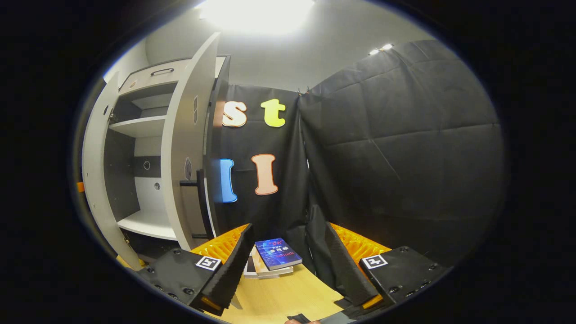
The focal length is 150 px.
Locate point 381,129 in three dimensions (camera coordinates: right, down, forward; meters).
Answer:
(0.409, -0.177, 0.524)

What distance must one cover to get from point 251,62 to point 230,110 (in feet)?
2.23

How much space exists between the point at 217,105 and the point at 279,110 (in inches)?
29.58

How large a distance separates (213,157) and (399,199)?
27.57 inches

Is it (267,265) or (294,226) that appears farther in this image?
(294,226)

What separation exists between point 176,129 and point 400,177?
0.68 meters

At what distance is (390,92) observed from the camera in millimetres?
464

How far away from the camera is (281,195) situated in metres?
0.99

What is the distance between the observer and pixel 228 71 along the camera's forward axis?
1.460 ft

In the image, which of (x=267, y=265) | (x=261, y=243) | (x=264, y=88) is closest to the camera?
(x=267, y=265)

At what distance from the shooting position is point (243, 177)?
2.846 ft

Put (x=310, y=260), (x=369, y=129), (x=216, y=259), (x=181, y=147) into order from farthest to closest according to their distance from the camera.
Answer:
1. (x=310, y=260)
2. (x=369, y=129)
3. (x=181, y=147)
4. (x=216, y=259)

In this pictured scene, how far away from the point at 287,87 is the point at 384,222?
1.34 metres

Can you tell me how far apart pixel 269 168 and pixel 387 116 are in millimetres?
779

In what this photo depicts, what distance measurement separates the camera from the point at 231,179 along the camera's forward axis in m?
0.82

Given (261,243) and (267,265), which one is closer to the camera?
(267,265)

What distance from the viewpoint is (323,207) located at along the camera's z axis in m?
0.87

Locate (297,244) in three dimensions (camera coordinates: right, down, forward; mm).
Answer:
(64, 652, 907)

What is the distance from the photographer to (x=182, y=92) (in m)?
0.13

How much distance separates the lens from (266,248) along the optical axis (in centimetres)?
60.7

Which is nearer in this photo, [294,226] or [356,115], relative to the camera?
[356,115]

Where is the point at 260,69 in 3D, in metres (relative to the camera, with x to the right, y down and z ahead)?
(-0.254, -0.985, 1.012)

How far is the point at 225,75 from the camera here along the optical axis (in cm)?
40.3
